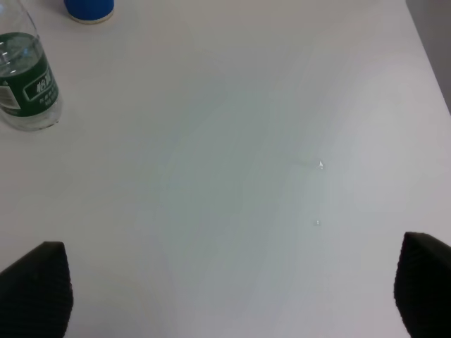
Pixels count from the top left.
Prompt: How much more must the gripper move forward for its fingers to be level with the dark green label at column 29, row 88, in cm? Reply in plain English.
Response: Along the tool axis, the dark green label at column 29, row 88 sits beyond the tool tip by 29.2 cm.

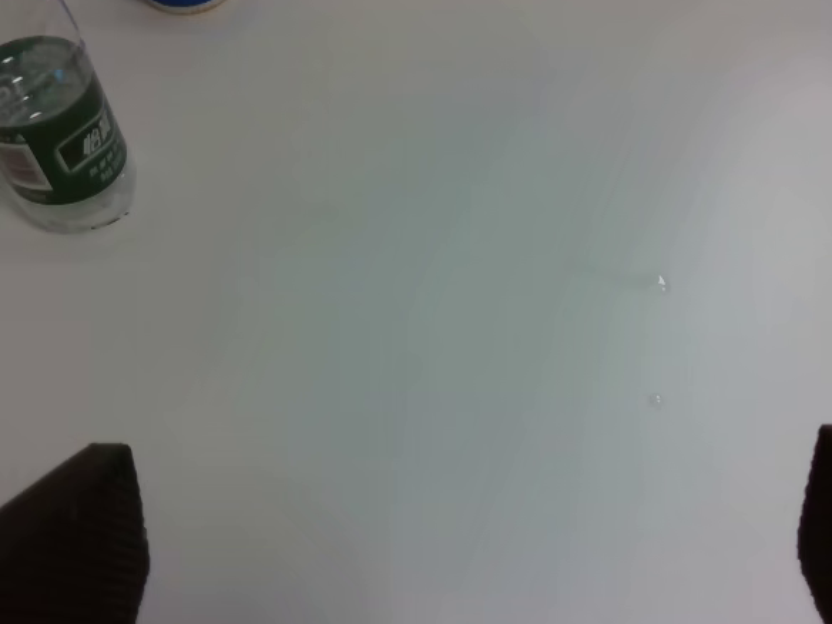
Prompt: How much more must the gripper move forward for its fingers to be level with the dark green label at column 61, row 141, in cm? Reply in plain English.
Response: Along the tool axis, the dark green label at column 61, row 141 sits beyond the tool tip by 28.9 cm.

